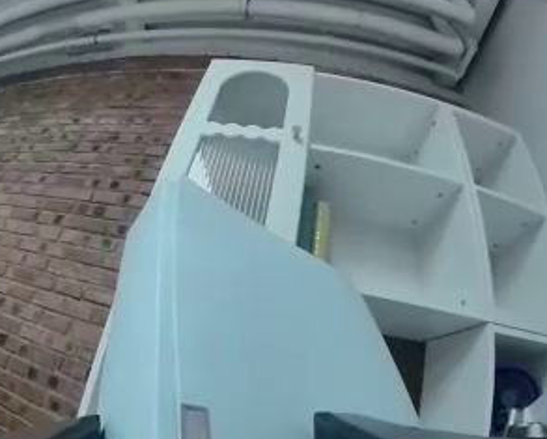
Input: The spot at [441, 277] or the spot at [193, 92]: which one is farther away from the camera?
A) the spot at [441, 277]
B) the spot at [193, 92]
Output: B
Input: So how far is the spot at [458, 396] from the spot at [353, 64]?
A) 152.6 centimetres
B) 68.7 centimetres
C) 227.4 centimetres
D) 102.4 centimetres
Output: A
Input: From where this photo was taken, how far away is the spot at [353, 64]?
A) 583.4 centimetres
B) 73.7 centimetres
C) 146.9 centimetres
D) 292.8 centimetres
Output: C
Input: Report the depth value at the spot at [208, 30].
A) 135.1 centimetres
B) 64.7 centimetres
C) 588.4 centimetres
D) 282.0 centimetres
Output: A
